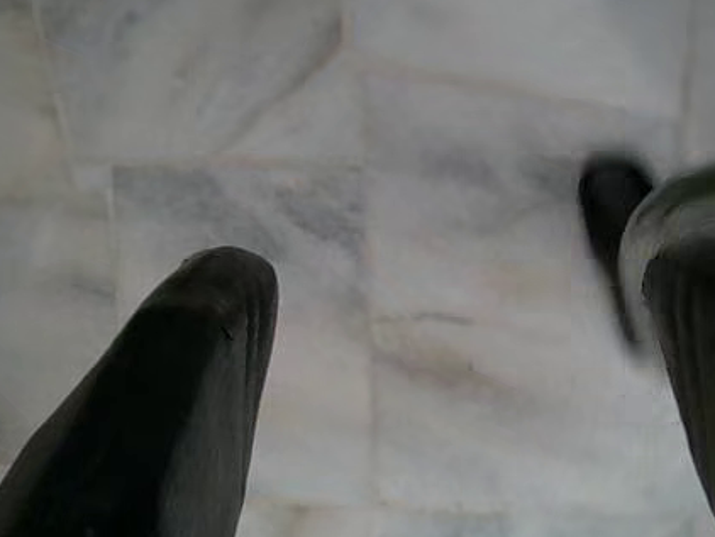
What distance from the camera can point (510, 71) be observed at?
609 millimetres

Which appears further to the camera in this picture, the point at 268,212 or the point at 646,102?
the point at 268,212

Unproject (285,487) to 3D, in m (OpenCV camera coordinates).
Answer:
(-0.075, 0.234, 0.759)

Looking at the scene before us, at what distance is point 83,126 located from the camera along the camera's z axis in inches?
28.71

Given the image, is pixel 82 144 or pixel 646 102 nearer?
pixel 646 102

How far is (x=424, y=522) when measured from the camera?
0.729 metres

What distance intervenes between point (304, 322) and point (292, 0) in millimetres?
314

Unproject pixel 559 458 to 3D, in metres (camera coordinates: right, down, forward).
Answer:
(0.202, 0.188, 0.677)

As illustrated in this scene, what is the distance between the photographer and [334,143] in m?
0.663

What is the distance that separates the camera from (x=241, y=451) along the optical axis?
8.7 cm

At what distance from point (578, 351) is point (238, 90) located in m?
0.414

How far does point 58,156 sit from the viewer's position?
0.746 metres

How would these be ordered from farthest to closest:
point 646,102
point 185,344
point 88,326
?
1. point 88,326
2. point 646,102
3. point 185,344

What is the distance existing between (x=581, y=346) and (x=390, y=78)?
1.022 ft

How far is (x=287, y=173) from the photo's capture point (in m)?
0.681

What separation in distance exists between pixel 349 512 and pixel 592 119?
472 mm

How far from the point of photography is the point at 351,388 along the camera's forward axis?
2.341 ft

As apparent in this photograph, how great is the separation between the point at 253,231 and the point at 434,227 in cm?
18.3

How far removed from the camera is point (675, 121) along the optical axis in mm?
584

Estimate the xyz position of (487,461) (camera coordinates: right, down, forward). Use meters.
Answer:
(0.132, 0.195, 0.696)

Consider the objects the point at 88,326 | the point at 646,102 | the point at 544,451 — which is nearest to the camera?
the point at 646,102

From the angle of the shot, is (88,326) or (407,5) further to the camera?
(88,326)

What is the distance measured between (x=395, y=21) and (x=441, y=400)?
0.370 meters
